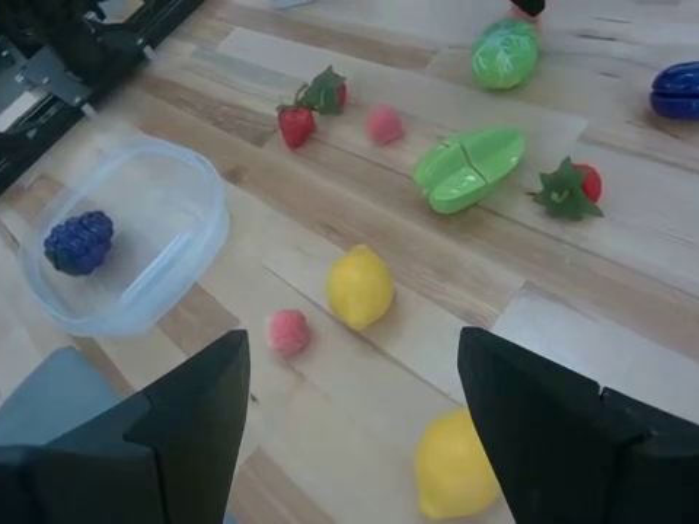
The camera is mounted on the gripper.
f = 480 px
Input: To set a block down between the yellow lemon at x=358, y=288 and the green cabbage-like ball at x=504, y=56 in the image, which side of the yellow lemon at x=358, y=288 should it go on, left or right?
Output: Right.
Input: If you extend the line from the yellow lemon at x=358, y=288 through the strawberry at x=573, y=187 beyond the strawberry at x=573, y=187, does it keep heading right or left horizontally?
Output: Right.
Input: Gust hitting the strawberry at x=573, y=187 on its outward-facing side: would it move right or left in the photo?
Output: Left.
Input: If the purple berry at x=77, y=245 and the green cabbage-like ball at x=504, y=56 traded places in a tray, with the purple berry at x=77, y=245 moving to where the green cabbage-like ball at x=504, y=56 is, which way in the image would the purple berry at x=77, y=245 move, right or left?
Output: Right.
